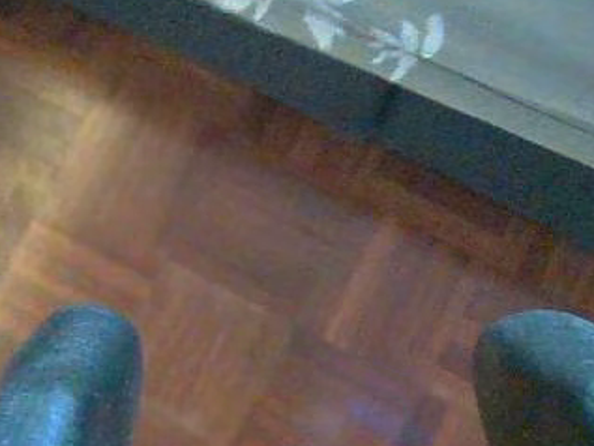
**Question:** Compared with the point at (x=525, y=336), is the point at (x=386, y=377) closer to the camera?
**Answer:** No.

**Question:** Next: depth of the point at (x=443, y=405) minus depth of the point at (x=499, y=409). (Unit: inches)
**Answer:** Around 22.3 inches.

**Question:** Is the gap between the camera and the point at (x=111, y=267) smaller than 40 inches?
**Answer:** Yes.

